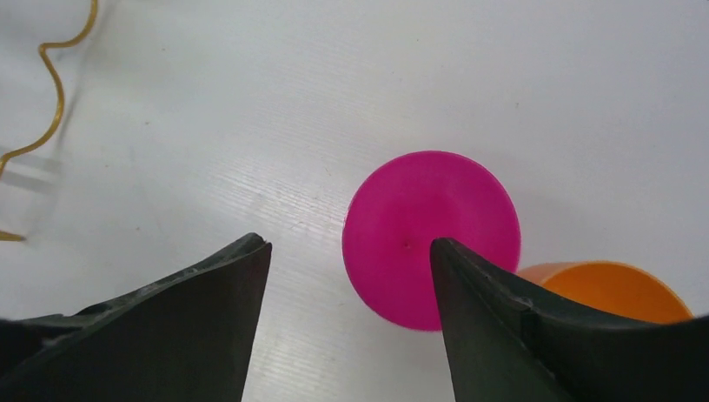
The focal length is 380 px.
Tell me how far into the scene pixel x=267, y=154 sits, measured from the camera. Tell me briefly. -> Judging by eye, pixel x=267, y=154 is 0.353 metres from the camera.
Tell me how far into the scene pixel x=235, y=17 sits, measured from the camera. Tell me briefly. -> Judging by eye, pixel x=235, y=17 is 0.373 metres from the camera.
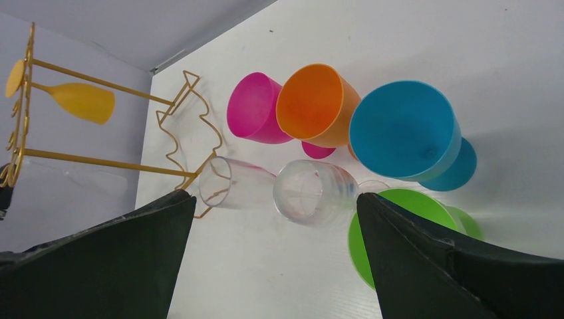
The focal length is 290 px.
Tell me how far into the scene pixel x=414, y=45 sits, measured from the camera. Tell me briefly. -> Judging by eye, pixel x=414, y=45 is 0.406 metres from the camera.
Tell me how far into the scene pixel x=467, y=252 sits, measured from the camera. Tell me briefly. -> Judging by eye, pixel x=467, y=252 is 0.066 metres from the camera.
